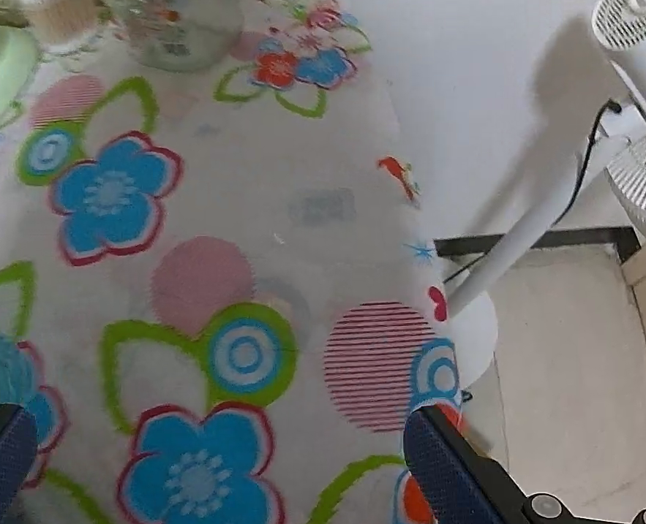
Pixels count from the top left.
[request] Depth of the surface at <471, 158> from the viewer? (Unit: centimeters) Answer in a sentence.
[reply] The range from the camera to the surface at <471, 158> is 68.1 cm.
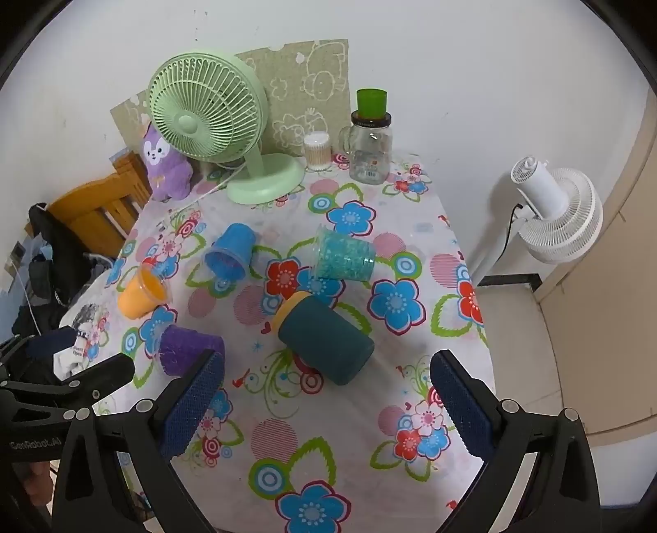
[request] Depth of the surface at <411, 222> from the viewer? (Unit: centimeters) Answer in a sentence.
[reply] The range from the camera to the surface at <411, 222> is 41.4 cm.
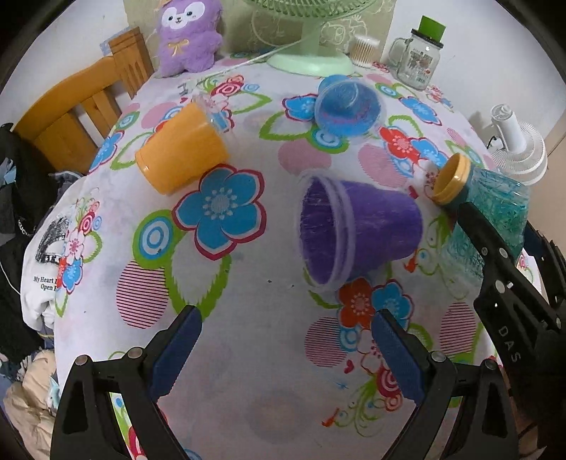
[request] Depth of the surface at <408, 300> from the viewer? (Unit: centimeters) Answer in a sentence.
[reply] The range from the camera to the surface at <408, 300> is 15.8 cm.
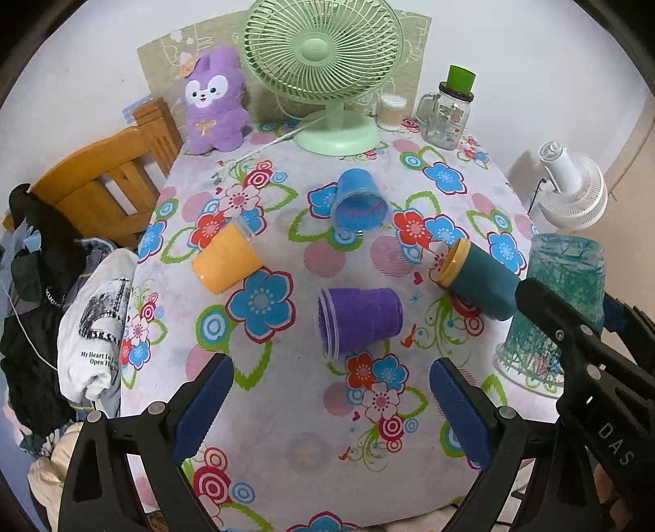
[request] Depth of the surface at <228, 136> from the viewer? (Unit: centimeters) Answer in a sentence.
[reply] The range from the camera to the surface at <228, 136> is 39.7 cm.
